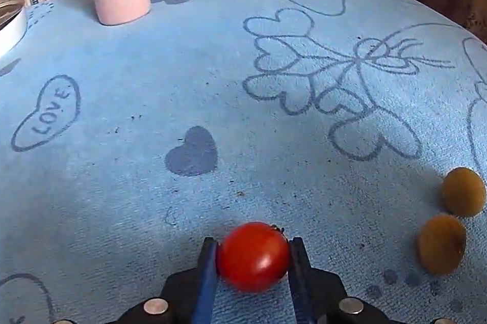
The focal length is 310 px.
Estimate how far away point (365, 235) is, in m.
0.141
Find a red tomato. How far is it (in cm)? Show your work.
Pixel: (252, 259)
Edge pixels: (231, 284), (278, 229)
Apparent span = √((278 − 231)² + (284 − 229)²) = 72 px
Physical span ≈ 2.7 cm
Distance = focal length × physical span / apparent span = 310 × 2.7 / 72 = 11.6 cm
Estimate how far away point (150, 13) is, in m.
0.305
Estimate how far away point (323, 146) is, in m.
0.178
